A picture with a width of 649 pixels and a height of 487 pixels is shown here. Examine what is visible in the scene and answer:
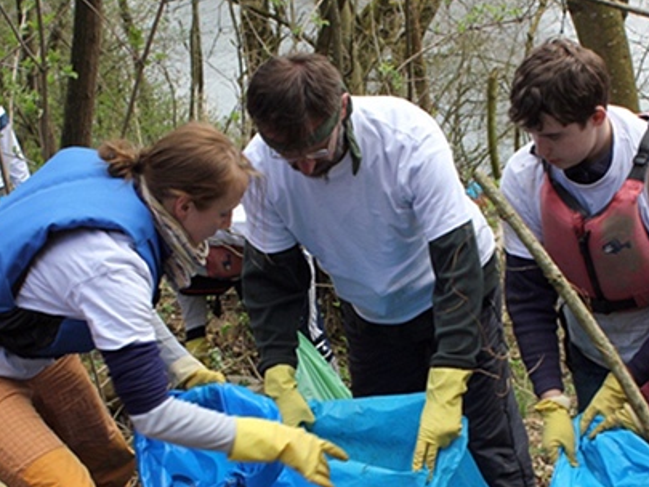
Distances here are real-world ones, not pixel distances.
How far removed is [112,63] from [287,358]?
4616 millimetres

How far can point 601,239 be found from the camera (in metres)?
2.31

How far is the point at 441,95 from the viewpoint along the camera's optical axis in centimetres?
641

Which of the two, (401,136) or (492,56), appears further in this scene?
(492,56)

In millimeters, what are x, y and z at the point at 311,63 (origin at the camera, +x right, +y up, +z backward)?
(-29, 411, -2279)

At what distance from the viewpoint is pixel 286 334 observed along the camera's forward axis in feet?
8.82

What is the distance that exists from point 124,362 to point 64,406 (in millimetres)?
728

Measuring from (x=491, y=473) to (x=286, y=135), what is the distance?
110 centimetres

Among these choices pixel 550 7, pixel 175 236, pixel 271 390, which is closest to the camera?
pixel 175 236

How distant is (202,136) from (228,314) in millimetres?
2572

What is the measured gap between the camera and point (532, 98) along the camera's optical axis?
7.31 feet

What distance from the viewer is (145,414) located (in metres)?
2.15

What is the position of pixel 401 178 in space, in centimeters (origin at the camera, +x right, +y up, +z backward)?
(19, 16, -242)

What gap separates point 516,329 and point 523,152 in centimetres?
45

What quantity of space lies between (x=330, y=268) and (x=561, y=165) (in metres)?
0.68

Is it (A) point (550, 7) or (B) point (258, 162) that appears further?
(A) point (550, 7)

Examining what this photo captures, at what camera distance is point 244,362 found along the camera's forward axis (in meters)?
4.53

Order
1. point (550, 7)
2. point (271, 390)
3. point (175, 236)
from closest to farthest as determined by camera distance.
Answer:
point (175, 236)
point (271, 390)
point (550, 7)

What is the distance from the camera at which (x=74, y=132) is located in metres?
3.70

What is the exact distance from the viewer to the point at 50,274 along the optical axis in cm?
215

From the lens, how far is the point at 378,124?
2.43m

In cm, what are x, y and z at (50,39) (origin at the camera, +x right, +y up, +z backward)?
(-140, 105, -512)
